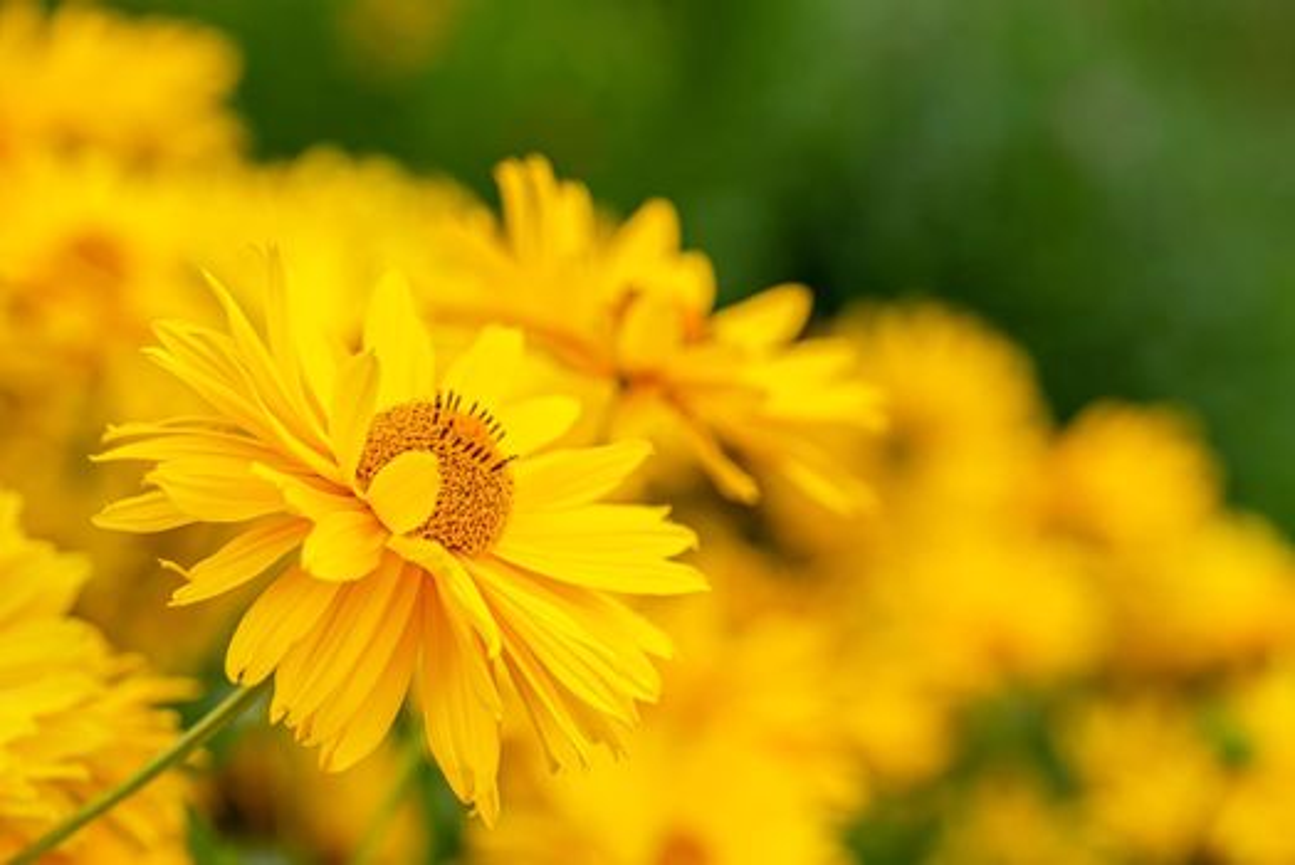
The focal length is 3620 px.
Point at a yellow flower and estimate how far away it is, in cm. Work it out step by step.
Position in the image: (406, 535)
Edges: (154, 357), (653, 698)
Size in the image = sqrt((653 - 154)**2 + (698 - 357)**2) = 604 px
Physical size ~ 6.4 cm
Depth = focal length * physical size / size in the image = 3620 * 6.4 / 604 = 38.4 cm
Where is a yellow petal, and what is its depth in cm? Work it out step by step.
Position in the image: (460, 708)
Edges: (433, 589), (488, 824)
Size in the image = sqrt((488 - 433)**2 + (824 - 589)**2) = 241 px
Physical size ~ 2.5 cm
Depth = focal length * physical size / size in the image = 3620 * 2.5 / 241 = 37.6 cm
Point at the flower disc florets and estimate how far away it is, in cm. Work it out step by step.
Position in the image: (458, 468)
Edges: (401, 406), (500, 532)
Size in the image = sqrt((500 - 401)**2 + (532 - 406)**2) = 160 px
Physical size ~ 1.8 cm
Depth = focal length * physical size / size in the image = 3620 * 1.8 / 160 = 40.7 cm
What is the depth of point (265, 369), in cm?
38.2
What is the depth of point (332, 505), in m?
0.38
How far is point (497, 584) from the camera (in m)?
0.39
